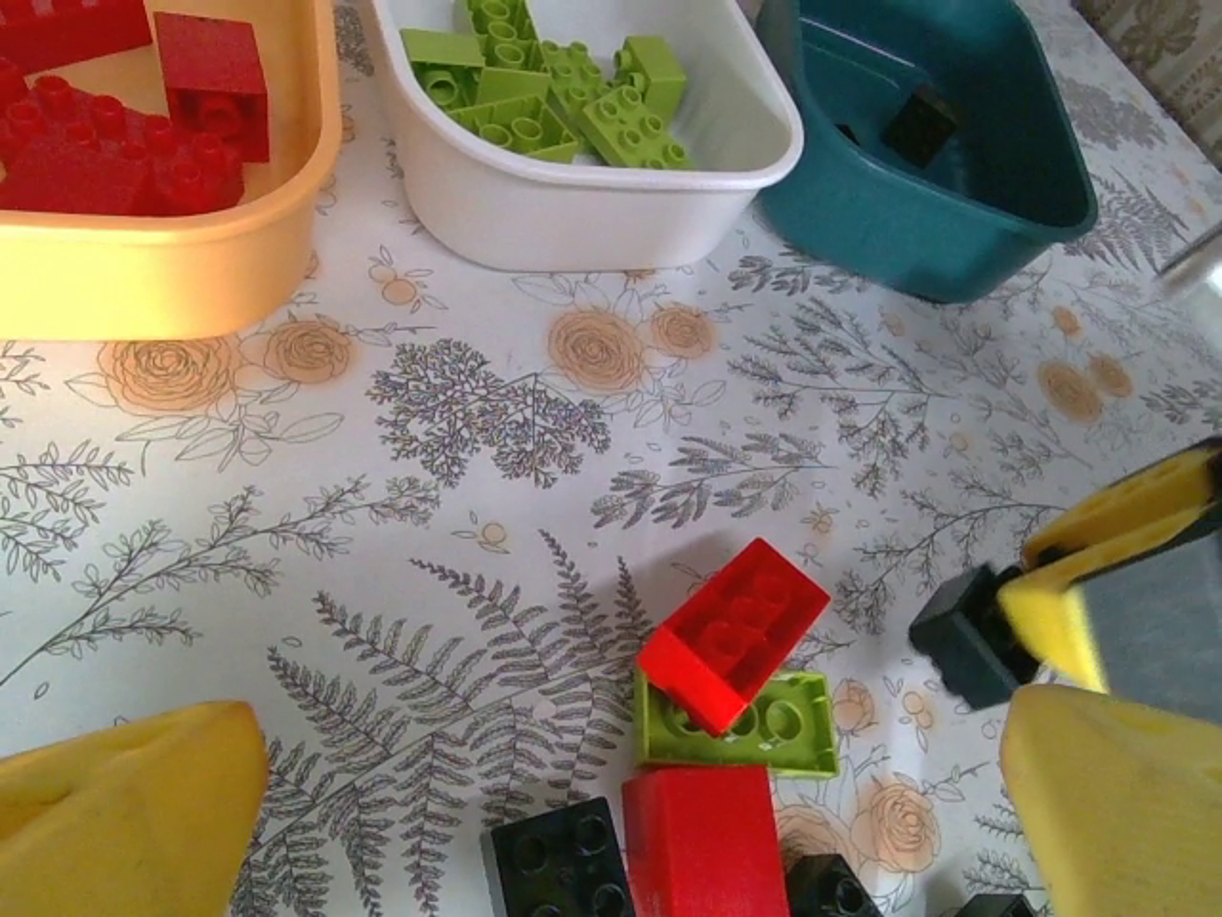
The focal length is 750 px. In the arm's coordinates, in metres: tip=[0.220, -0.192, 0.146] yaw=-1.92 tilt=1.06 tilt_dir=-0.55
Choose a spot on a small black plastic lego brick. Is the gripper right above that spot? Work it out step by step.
Small black plastic lego brick: at (558, 858)
Where the gripper would land: (465, 839)
Offset right in the picture ~ 0.020 m
Offset up in the picture ~ -0.005 m
Picture right, in the arm's axes = (cos(yaw), sin(yaw)) = (cos(-1.92), sin(-1.92)) = (-0.342, -0.940)
Picture up, in the arm's axes = (-sin(yaw), cos(yaw)) = (0.940, -0.342)
Move = offset right * picture right + offset up * picture up = 0.020 * (-0.342, -0.940) + (-0.005) * (0.940, -0.342) = (-0.012, -0.017) m
Target = tip + move = (0.220, -0.192) + (-0.012, -0.017) = (0.208, -0.209) m
Distance to move = sqrt((-0.012)**2 + (-0.017)**2) = 0.021 m
Lined up (within 0.02 m)? 0.021 >= 0.02, so no
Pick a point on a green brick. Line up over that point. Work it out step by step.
Green brick: at (783, 734)
Where the gripper would land: (465, 839)
Offset right in the picture ~ 0.095 m
Offset up in the picture ~ 0.031 m
Picture right, in the arm's axes = (cos(yaw), sin(yaw)) = (cos(-1.92), sin(-1.92)) = (-0.342, -0.940)
Picture up, in the arm's axes = (-sin(yaw), cos(yaw)) = (0.940, -0.342)
Move = offset right * picture right + offset up * picture up = 0.095 * (-0.342, -0.940) + 0.031 * (0.940, -0.342) = (-0.003, -0.100) m
Target = tip + move = (0.220, -0.192) + (-0.003, -0.100) = (0.217, -0.292) m
Distance to move = sqrt((-0.003)**2 + (-0.100)**2) = 0.100 m
Lined up already (within 0.02 m)? 0.100 >= 0.02, so no
